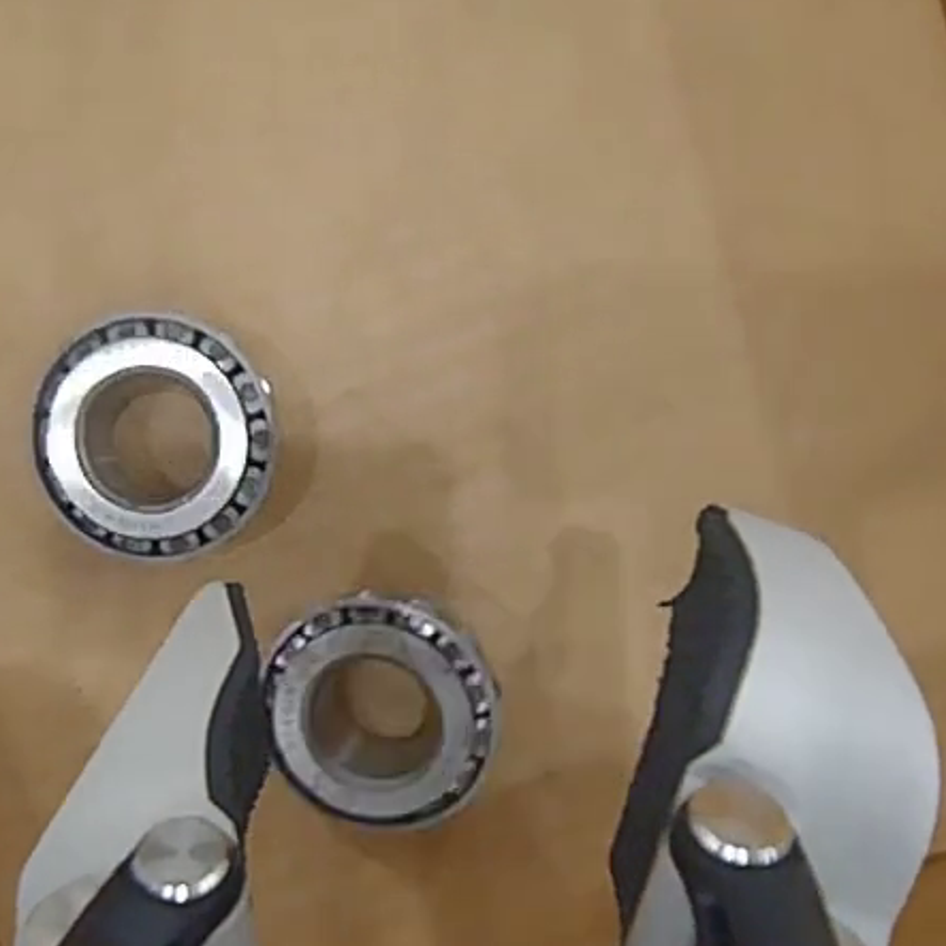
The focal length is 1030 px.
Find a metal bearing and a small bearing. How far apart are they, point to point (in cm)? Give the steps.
Metal bearing: pixel (370, 771), depth ≈ 16.4 cm
Small bearing: pixel (133, 490), depth ≈ 16.3 cm
Difference in the image plane ≈ 5.8 cm
Depth difference = 16.4 - 16.3 = 0.1 cm
Distance = √(difference in the image plane² + depth difference²) = √(5.8² + 0.1²) = 5.8 cm
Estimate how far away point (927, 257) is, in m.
0.159
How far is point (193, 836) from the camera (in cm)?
8.8
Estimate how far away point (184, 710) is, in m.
0.104
